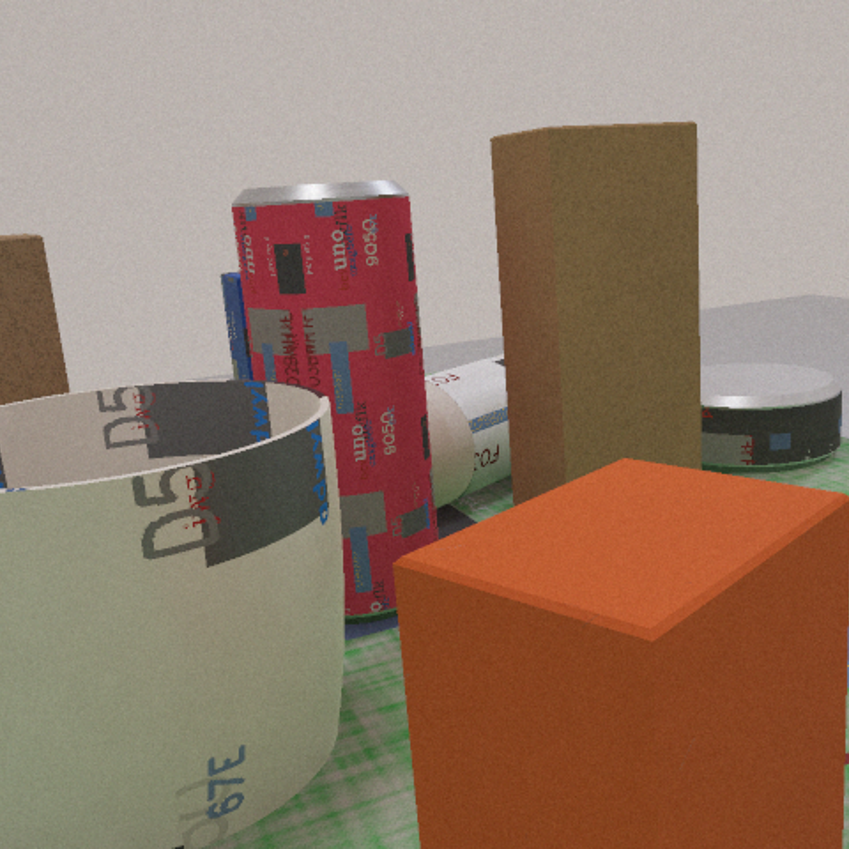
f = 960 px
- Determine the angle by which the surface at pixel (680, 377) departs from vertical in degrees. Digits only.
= 0
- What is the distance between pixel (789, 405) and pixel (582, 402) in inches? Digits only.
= 6.6
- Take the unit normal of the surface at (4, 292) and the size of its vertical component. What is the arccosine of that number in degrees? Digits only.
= 90
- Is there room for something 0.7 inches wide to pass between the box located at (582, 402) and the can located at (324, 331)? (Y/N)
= Y
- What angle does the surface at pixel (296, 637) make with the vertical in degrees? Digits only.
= 4
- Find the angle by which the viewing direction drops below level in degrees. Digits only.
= 14
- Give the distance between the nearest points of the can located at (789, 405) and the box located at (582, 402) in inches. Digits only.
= 3.7
